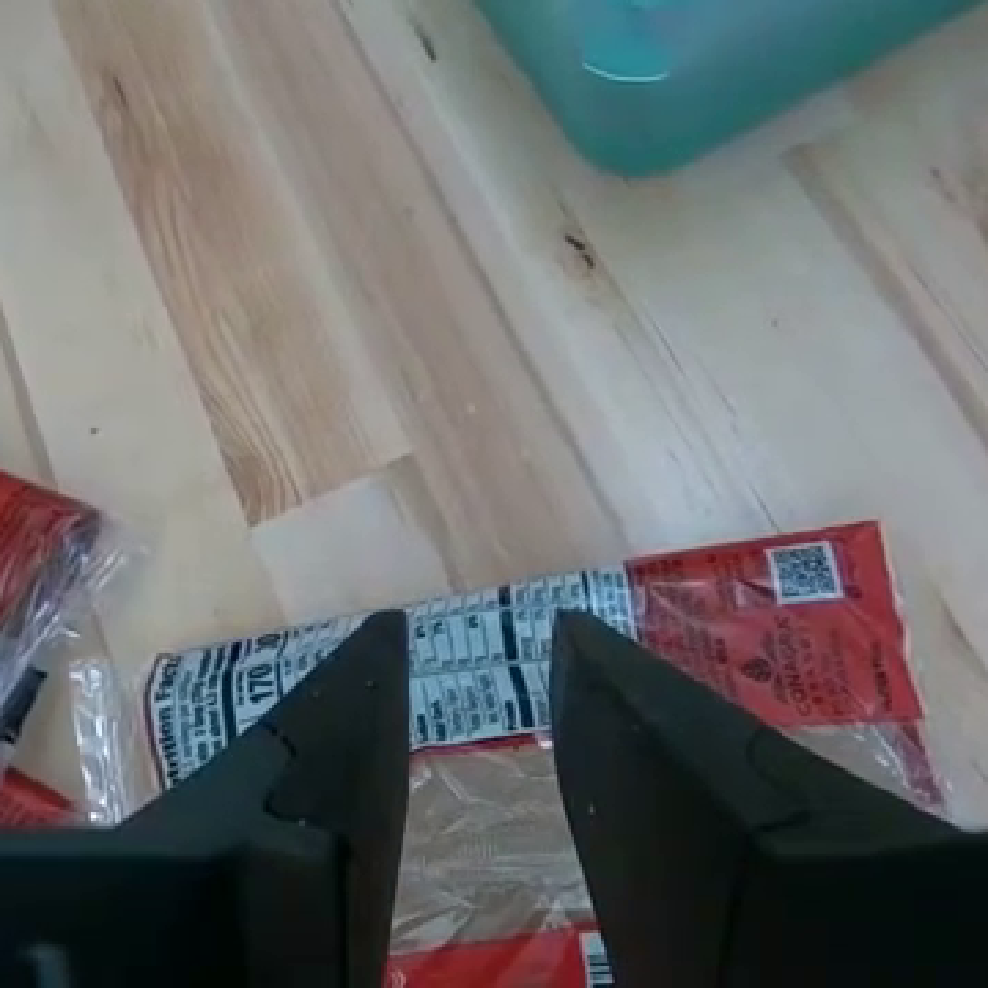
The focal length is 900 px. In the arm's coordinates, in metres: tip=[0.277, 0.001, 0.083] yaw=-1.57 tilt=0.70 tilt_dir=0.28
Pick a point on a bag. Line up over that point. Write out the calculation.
Bag: at (717, 627)
Spot straight below the gripper: (545, 711)
Gap right in the image ≈ 0.035 m
Gap up in the image ≈ 0.014 m
Image right, in the arm's axes = (cos(yaw), sin(yaw)) = (cos(-1.57), sin(-1.57)) = (0.001, -1.000)
Image up, in the arm's axes = (-sin(yaw), cos(yaw)) = (1.000, 0.001)
Move = gap right × image right + gap up × image up = 0.035 × (0.001, -1.000) + 0.014 × (1.000, 0.001) = (0.014, -0.035) m
Target = tip + move = (0.277, 0.001) + (0.014, -0.035) = (0.291, -0.034) m
Length of the move = √(0.014² + (-0.035)²) = 0.038 m
Lined up before the move (within 0.02 m)? 0.038 ≥ 0.02, so no
